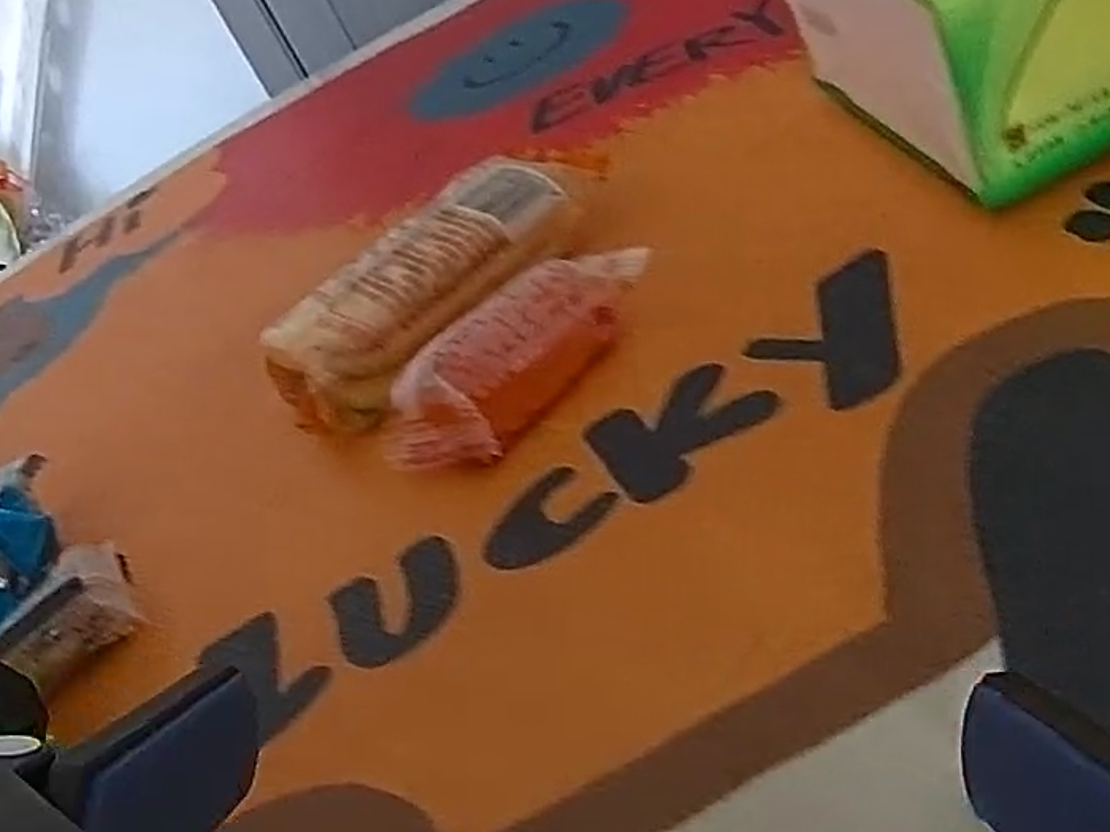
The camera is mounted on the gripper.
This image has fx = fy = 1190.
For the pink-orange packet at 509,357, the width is 27 mm.
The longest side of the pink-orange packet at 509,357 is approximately 69 mm.
